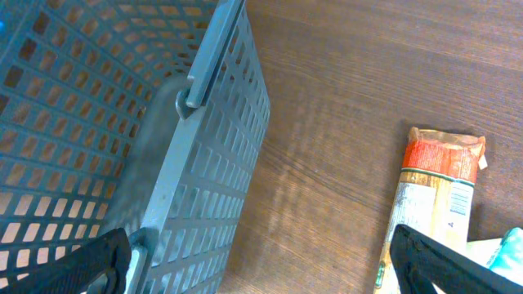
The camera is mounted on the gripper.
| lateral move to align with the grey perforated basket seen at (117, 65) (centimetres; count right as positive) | -22 |
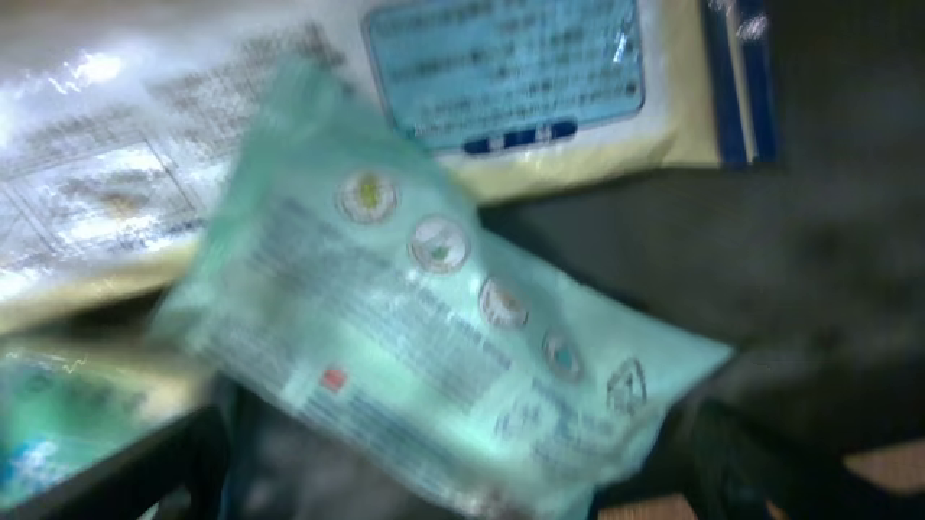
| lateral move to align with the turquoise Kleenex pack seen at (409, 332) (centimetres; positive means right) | -1 |
